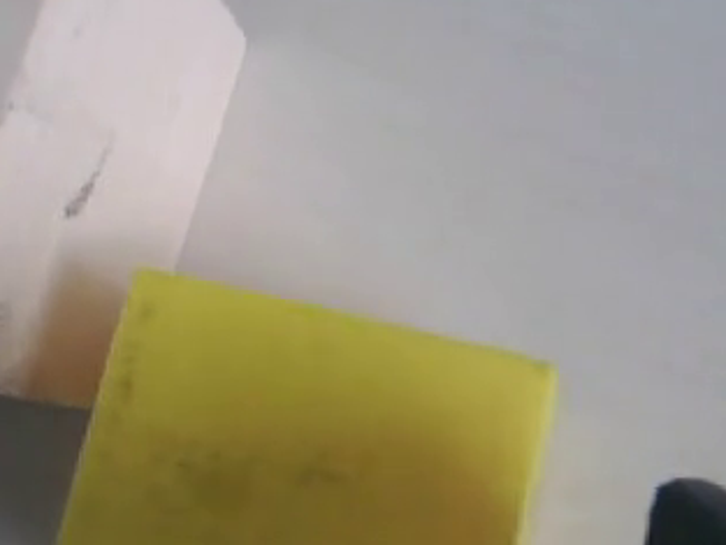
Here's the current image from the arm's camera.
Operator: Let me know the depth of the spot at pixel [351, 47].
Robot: Approximately 22.3 cm
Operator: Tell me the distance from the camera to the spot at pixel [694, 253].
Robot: Approximately 20.4 cm
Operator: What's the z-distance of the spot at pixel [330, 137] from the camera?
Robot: Approximately 22.0 cm
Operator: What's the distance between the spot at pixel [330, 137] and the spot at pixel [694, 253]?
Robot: Approximately 6.8 cm
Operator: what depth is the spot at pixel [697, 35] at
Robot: Approximately 21.1 cm
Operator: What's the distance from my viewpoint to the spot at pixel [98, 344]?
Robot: Approximately 19.3 cm
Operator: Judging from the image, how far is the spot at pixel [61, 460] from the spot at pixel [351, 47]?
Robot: Approximately 9.8 cm
